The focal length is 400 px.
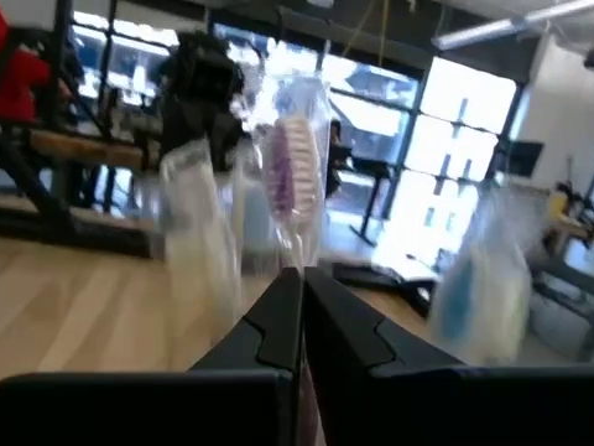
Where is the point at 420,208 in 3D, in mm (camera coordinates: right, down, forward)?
(1496, -176, 5042)

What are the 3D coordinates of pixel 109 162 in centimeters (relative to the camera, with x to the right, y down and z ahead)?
(-68.2, -21.8, 141.8)

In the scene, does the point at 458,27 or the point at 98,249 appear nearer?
the point at 98,249

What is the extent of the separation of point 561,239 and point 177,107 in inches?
145.97

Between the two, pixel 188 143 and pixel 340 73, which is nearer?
pixel 188 143

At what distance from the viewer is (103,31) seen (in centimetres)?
326.7

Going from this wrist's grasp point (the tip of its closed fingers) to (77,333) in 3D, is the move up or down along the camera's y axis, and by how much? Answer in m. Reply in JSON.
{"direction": "down", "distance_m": 0.081}

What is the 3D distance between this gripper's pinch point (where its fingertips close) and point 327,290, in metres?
0.020

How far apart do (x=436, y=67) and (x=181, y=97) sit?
16.036 ft

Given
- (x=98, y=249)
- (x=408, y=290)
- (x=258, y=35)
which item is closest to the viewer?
(x=98, y=249)

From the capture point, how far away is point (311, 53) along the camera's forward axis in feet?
14.548

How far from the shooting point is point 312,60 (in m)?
4.451

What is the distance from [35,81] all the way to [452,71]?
14.417ft

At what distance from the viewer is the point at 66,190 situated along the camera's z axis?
1.480 metres

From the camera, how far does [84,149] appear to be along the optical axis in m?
1.400

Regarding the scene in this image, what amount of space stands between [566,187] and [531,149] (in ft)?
1.880

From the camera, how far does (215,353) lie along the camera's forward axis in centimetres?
6.2

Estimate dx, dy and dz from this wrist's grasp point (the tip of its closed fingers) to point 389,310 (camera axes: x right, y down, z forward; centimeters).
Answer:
(12.7, 10.7, 47.5)

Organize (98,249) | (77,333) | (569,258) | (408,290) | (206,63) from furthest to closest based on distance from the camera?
1. (569,258)
2. (408,290)
3. (98,249)
4. (206,63)
5. (77,333)

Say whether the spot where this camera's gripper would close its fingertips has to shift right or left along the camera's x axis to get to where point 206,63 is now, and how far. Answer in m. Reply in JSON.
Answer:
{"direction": "left", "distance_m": 0.094}

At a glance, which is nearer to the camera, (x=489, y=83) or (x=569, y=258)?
(x=569, y=258)

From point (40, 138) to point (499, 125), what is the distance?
4943 mm

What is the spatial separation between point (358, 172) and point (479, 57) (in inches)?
74.35

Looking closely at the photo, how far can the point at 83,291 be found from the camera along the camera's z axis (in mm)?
419

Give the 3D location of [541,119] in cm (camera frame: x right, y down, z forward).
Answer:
(282.6, -120.0, 482.6)

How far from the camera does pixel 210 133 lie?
1.206ft

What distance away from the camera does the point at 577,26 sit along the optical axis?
444.2cm
